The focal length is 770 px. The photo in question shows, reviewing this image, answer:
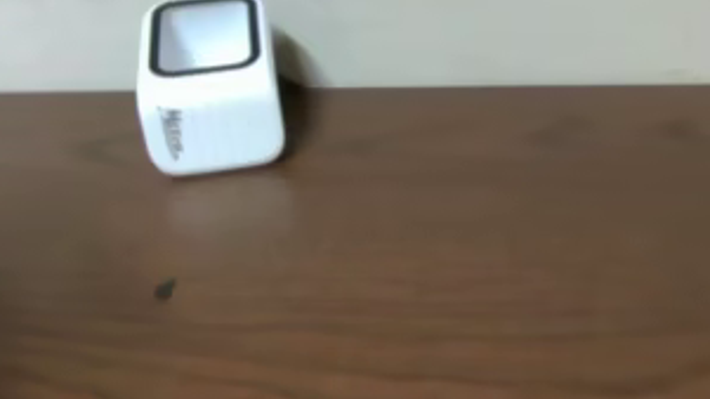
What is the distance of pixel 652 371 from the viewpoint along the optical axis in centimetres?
31.4

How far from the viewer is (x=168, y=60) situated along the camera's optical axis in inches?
20.41

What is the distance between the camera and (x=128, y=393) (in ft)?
1.154

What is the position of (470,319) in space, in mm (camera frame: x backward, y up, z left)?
(-360, -57, -56)

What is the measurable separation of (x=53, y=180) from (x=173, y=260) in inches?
5.85

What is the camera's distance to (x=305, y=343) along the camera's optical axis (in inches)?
14.34

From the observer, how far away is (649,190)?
437 millimetres

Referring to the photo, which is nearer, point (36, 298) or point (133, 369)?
point (133, 369)

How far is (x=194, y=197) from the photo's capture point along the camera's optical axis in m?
0.496

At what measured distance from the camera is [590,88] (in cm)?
56.8

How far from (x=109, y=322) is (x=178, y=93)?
6.19 inches

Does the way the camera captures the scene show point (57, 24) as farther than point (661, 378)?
Yes

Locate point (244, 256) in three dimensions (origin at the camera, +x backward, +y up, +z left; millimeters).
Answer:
(-434, -31, 59)

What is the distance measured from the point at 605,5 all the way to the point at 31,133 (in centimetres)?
43.7

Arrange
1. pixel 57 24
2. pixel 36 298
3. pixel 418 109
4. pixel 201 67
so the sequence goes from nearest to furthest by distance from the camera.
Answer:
1. pixel 36 298
2. pixel 201 67
3. pixel 418 109
4. pixel 57 24

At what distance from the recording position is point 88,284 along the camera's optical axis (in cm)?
42.9

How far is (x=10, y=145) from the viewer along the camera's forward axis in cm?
59.7

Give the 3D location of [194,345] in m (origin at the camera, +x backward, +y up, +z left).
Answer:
(-0.374, -0.069, 0.074)

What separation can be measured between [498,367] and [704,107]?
0.983ft

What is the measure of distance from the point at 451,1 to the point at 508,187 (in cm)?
17.4

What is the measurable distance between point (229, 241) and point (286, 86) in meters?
0.220

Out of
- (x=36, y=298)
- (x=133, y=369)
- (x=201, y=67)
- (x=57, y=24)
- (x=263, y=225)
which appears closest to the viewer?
(x=133, y=369)

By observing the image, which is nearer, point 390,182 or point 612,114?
point 390,182
